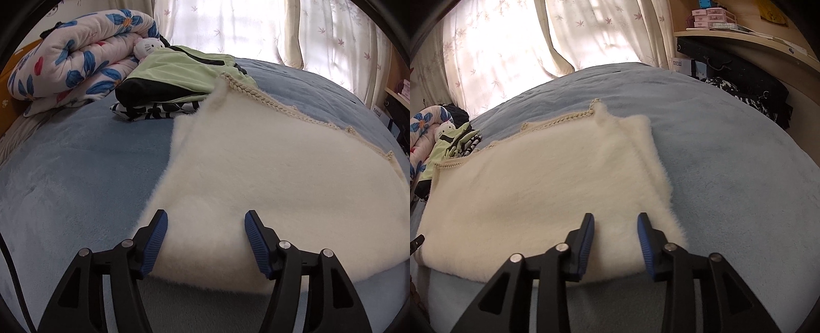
1. Along the viewing direction, how far away is the folded fluffy cream garment at pixel 282,184?
A. 7 cm B. 14 cm
B
2. Which is closer: the spot at pixel 152,252, the plush blue cover at pixel 77,164?
A. the plush blue cover at pixel 77,164 B. the spot at pixel 152,252
B
3. Let me know whether the spot at pixel 197,60 is farther from the camera than 76 cm.
A. No B. Yes
A
4. What's the distance to the spot at pixel 254,112 from the camera position?
A. 39 cm B. 22 cm C. 13 cm
B
5. How far back from the lens is the spot at pixel 187,299?
A. 9 cm B. 5 cm
A
6. depth from camera for the spot at pixel 147,256
A. 14 cm B. 4 cm C. 7 cm D. 2 cm
C
7. What's the camera's distance to the spot at pixel 129,154?
A. 21 cm B. 33 cm C. 52 cm D. 82 cm
A
8. depth of the spot at pixel 207,181
A. 15 cm B. 9 cm
A
